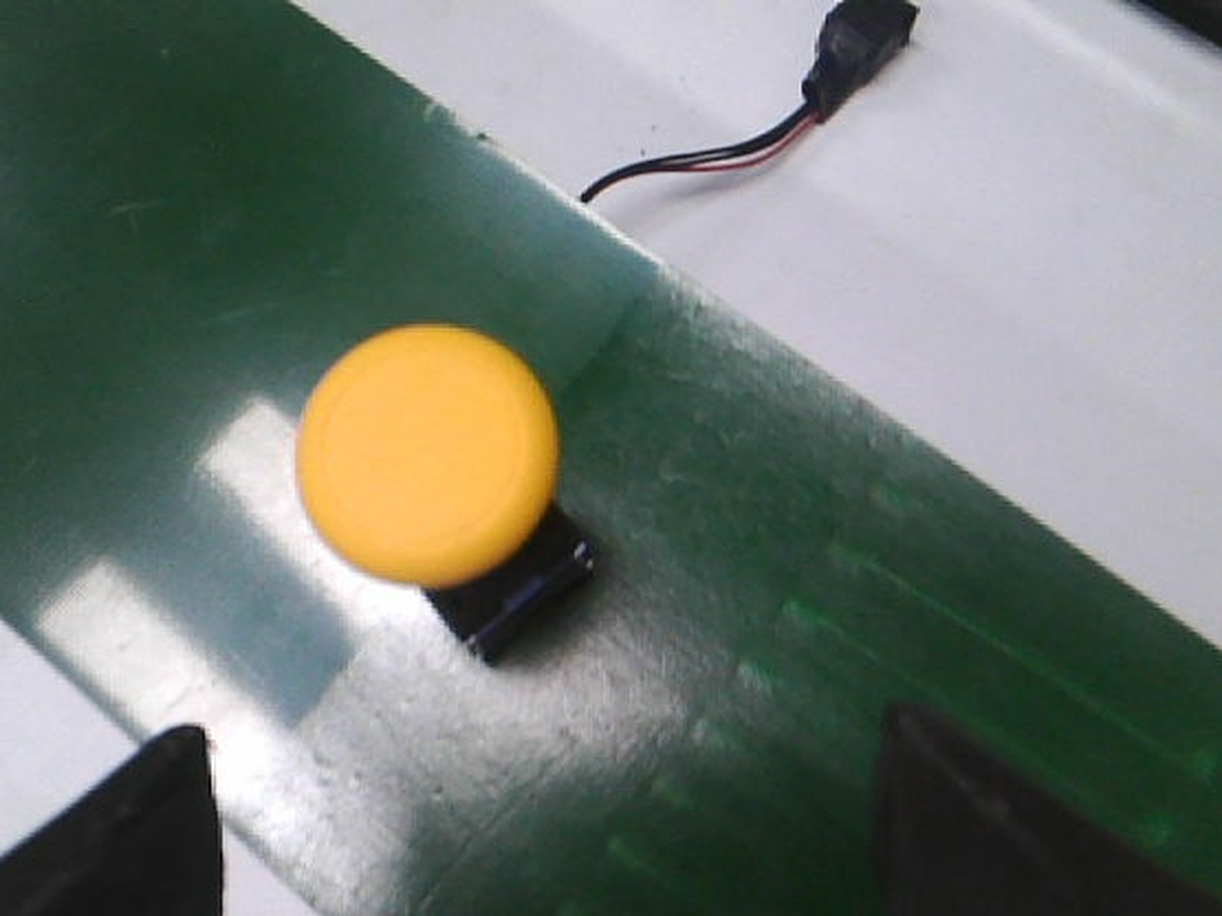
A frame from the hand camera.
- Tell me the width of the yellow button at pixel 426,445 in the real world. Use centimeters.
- 3.6 centimeters
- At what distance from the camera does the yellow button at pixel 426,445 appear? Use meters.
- 0.148 meters
